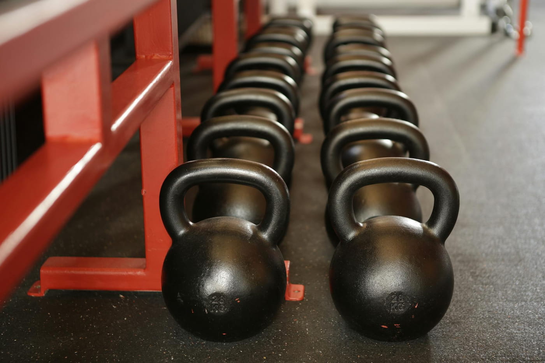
* **less depth (the kettlebell handle @ (394, 175) vs the spot at pixel (517, 280)):** The kettlebell handle @ (394, 175).
* **est. distance the kettlebell handle @ (394, 175) to the black kettlebell @ (224, 253):** 0.28 m.
* **the spot at pixel (517, 280)–the spot at pixel (135, 285) distance:** 0.69 m.
* **the black kettlebell @ (224, 253) depth:** 1.39 m.
* **distance the spot at pixel (461, 230) to the spot at pixel (241, 237):** 0.65 m.
* **the spot at pixel (241, 237) depth from viewpoint:** 1.42 m.
